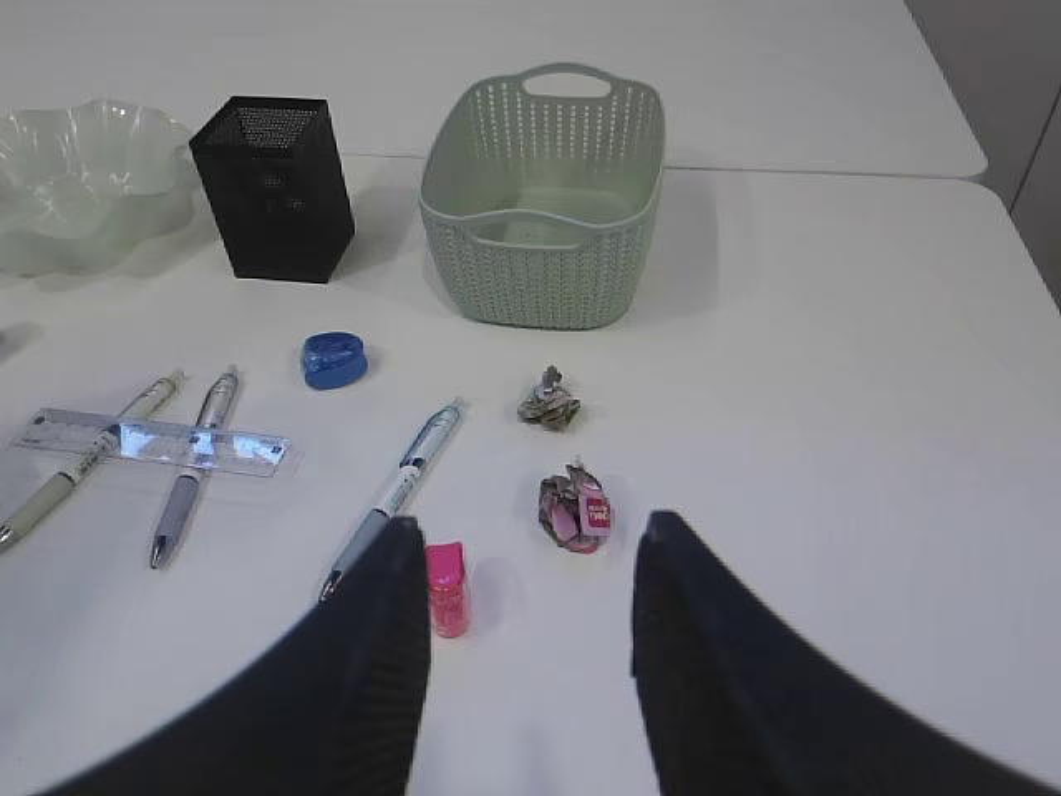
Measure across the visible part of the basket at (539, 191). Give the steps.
Actual span ≈ 15.8 cm
Opposite edges: (422, 177), (656, 210)
Apparent span = √((656 − 422)² + (210 − 177)²) = 236 px
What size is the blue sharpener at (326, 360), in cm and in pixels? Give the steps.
Actual span ≈ 3.9 cm
Opposite edges: (302, 360), (367, 360)
Apparent span = 367 − 302 = 65 px
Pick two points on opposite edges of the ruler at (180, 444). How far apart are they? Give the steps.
Actual span ≈ 16.3 cm
Opposite edges: (25, 426), (282, 457)
Apparent span = √((282 − 25)² + (457 − 426)²) = 259 px
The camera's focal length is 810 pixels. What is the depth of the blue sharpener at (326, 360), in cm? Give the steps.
Depth = focal length × actual span / apparent span = 810 × 3.9 / 65 = 48.6 cm
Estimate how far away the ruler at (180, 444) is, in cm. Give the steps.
Depth = focal length × actual span / apparent span = 810 × 16.3 / 259 = 51.0 cm
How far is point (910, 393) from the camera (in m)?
0.497
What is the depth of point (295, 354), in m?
0.544
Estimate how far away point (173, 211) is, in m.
0.648
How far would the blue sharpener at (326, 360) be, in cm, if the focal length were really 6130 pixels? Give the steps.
Depth = focal length × actual span / apparent span = 6130 × 3.9 / 65 = 367.8 cm
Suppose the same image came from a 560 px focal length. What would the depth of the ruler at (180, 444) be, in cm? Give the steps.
Depth = focal length × actual span / apparent span = 560 × 16.3 / 259 = 35.2 cm
